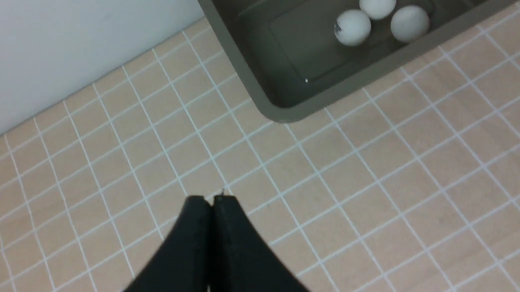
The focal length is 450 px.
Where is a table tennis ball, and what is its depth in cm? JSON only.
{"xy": [352, 30], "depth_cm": 51.3}
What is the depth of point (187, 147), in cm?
55.9
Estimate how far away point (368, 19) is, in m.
0.517
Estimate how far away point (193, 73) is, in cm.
59.2
